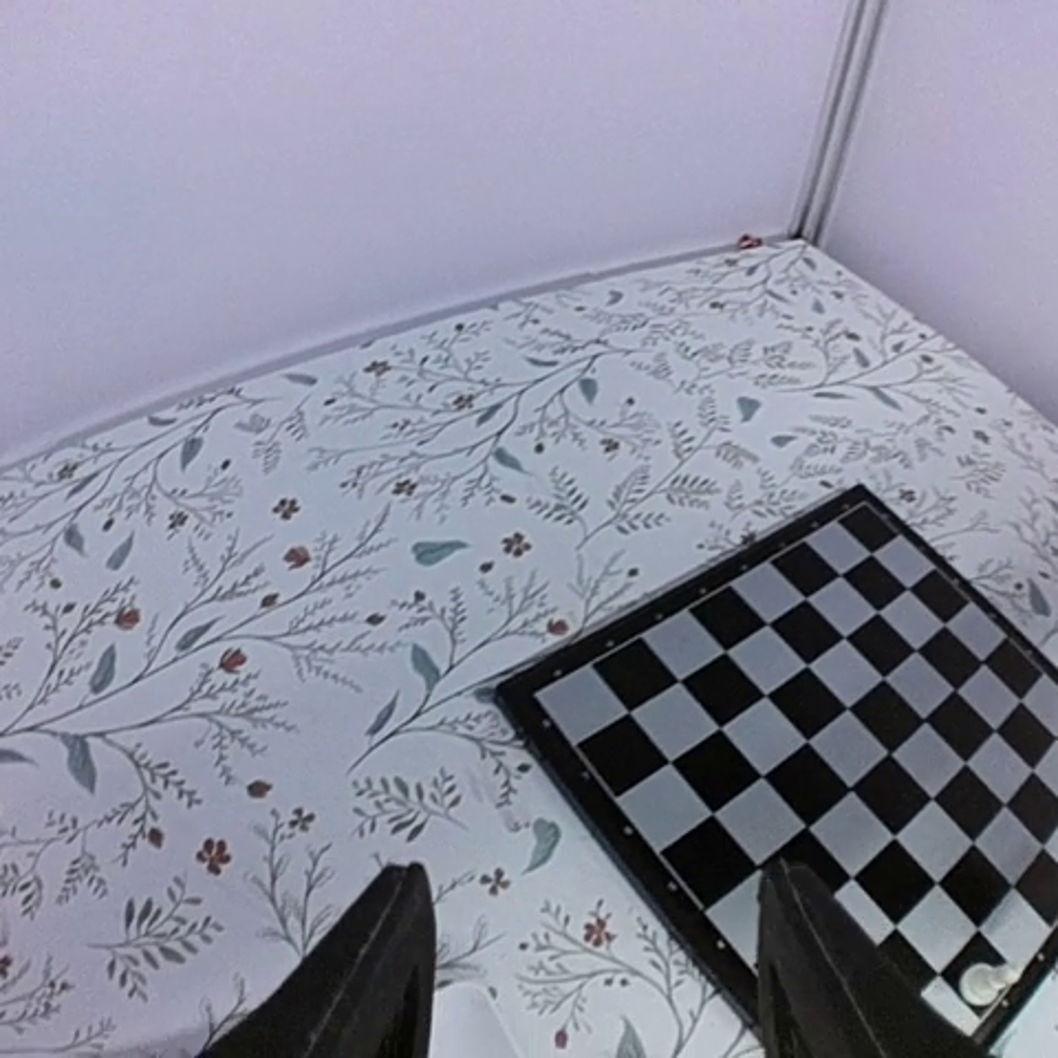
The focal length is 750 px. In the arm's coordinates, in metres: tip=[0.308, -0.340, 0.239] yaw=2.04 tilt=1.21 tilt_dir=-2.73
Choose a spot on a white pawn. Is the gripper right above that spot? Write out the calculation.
White pawn: at (984, 981)
Going straight down, the gripper lands at: (523, 1032)
Gap right in the image ≈ 0.200 m
Gap up in the image ≈ 0.004 m
Image right, in the arm's axes = (cos(yaw), sin(yaw)) = (cos(2.04), sin(2.04)) = (-0.452, 0.892)
Image up, in the arm's axes = (-sin(yaw), cos(yaw)) = (-0.892, -0.452)
Move = gap right × image right + gap up × image up = 0.200 × (-0.452, 0.892) + 0.004 × (-0.892, -0.452) = (-0.094, 0.177) m
New position = tip + move = (0.308, -0.340) + (-0.094, 0.177) = (0.214, -0.163) m
Distance to move = √((-0.094)² + 0.177²) = 0.200 m
Lined up (within 0.02 m)? 0.200 ≥ 0.02, so no
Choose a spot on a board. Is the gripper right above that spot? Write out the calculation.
Board: at (823, 704)
Going straight down, the gripper lands at: (523, 1032)
Gap right in the image ≈ 0.144 m
Gap up in the image ≈ 0.155 m
Image right, in the arm's axes = (cos(yaw), sin(yaw)) = (cos(2.04), sin(2.04)) = (-0.452, 0.892)
Image up, in the arm's axes = (-sin(yaw), cos(yaw)) = (-0.892, -0.452)
Move = gap right × image right + gap up × image up = 0.144 × (-0.452, 0.892) + 0.155 × (-0.892, -0.452) = (-0.203, 0.058) m
New position = tip + move = (0.308, -0.340) + (-0.203, 0.058) = (0.105, -0.282) m
Distance to move = √((-0.203)² + 0.058²) = 0.211 m
Lined up (within 0.02 m)? 0.211 ≥ 0.02, so no
